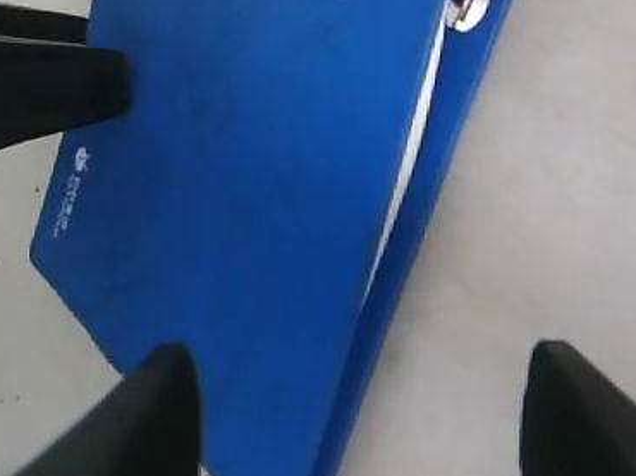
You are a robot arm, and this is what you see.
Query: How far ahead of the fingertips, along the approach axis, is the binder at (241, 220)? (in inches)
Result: Around 4.1 inches to go.
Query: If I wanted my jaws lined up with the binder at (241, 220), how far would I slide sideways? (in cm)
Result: Something like 2.9 centimetres left.
